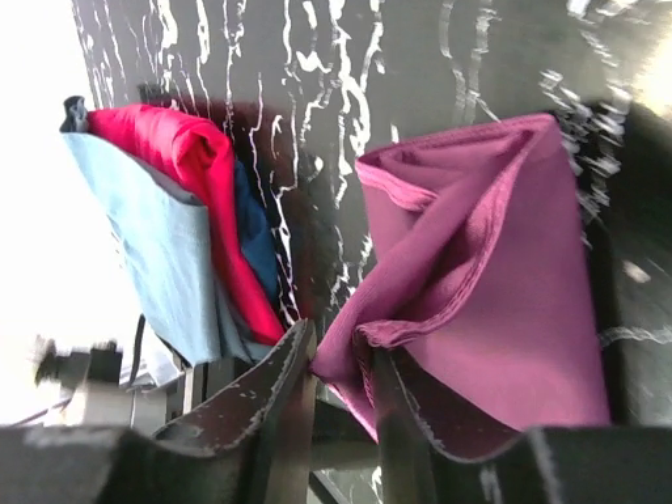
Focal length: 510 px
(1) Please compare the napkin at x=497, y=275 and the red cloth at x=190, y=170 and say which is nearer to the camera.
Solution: The napkin.
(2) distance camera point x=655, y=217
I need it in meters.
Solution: 0.137 m.
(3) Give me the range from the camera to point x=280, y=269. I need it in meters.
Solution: 0.335 m.
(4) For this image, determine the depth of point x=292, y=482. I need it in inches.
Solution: 4.3 in.
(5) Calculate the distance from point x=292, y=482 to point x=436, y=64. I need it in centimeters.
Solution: 14.1 cm.
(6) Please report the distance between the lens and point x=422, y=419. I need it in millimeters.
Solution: 78 mm.
